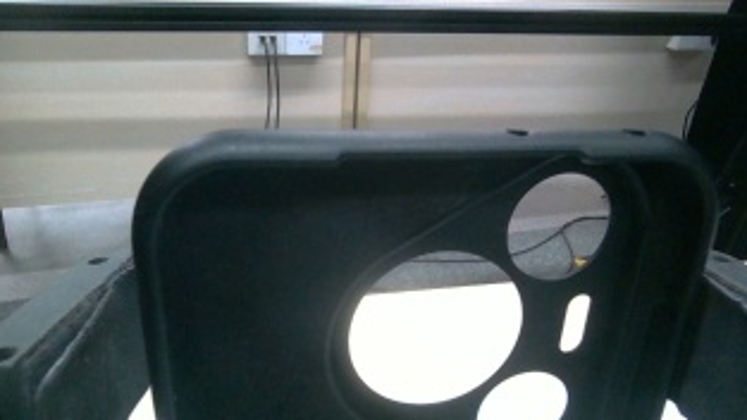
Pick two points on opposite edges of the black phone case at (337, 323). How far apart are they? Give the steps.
Real span ≈ 7.8 cm
Edge pixels: (144, 323), (690, 323)
Apparent span = 690 − 144 = 546 px
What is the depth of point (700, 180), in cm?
6.8
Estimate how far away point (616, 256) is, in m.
0.075
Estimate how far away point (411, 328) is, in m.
0.294
